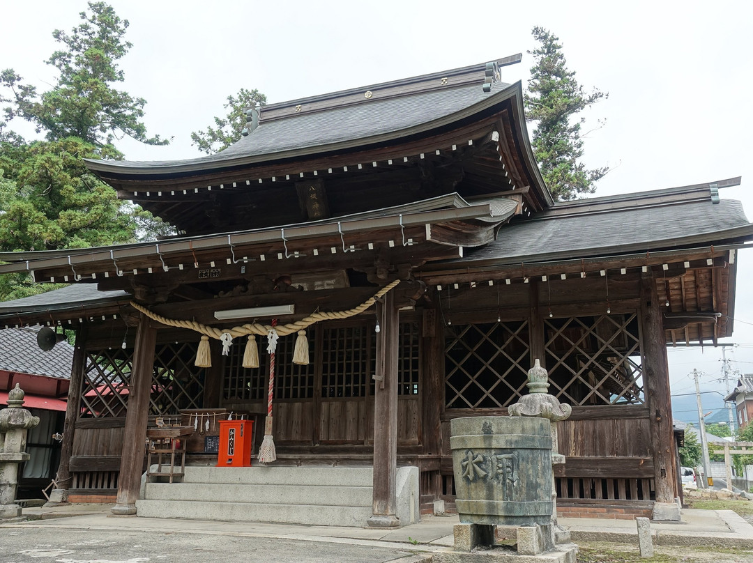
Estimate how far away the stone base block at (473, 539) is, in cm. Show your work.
Endpoints: (453, 537), (494, 537)
Actual span ≈ 33.4 cm
Span in pixels = 494 − 453 = 41 px
Focal length ≈ 620 px
Depth = focal length × actual span ÷ span in pixels = 620 × 33.4 ÷ 41 = 505.1 cm
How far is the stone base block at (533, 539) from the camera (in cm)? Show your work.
Endpoints: (516, 539), (554, 539)
Actual span ≈ 29.1 cm
Span in pixels = 554 − 516 = 38 px
Depth = focal length × actual span ÷ span in pixels = 620 × 29.1 ÷ 38 = 474.8 cm
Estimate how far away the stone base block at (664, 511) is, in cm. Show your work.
Endpoints: (652, 512), (680, 512)
Actual span ≈ 35.9 cm
Span in pixels = 680 − 652 = 28 px
Depth = focal length × actual span ÷ span in pixels = 620 × 35.9 ÷ 28 = 794.9 cm
